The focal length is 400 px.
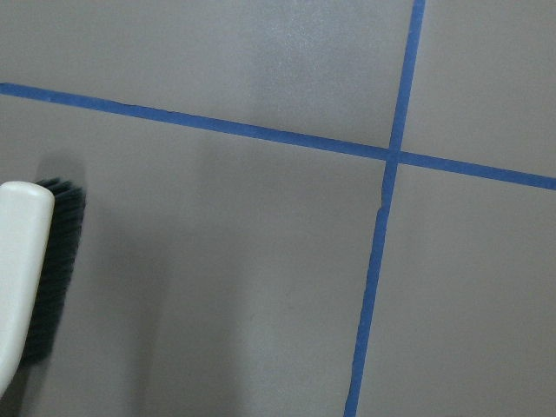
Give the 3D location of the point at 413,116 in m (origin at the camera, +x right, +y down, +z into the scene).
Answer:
(0.112, -0.076, 0.336)

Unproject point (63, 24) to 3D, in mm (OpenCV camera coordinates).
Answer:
(-179, -152, 333)

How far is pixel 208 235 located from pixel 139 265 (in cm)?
6.1

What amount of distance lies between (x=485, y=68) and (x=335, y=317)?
244 millimetres

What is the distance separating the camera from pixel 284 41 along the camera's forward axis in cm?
33.5

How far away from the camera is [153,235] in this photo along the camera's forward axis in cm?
33.1

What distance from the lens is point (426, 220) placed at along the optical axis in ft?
1.10

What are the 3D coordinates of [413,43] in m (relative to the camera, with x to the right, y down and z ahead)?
(0.113, -0.138, 0.337)

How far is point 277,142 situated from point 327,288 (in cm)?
12.8

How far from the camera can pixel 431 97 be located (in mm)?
337

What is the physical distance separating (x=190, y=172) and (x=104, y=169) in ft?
0.23

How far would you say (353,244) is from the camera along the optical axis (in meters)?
0.33

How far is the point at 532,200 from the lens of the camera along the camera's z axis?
33.7cm

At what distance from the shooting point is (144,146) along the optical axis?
1.090ft

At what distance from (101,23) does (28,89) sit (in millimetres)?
81

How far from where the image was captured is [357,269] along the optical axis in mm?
333

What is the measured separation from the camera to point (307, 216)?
0.33 meters

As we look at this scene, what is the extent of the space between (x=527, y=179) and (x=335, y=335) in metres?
0.21
